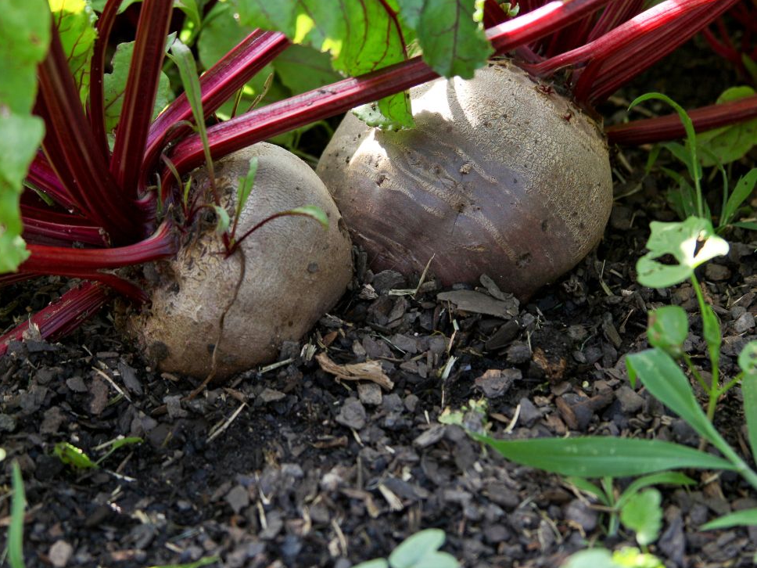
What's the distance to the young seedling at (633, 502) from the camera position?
approximately 0.378m
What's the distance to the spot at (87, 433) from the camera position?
approximately 0.440m
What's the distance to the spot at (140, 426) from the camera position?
approximately 0.438m
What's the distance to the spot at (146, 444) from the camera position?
approximately 0.435m
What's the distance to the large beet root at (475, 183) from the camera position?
approximately 0.480m
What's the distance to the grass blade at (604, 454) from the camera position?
approximately 0.394m
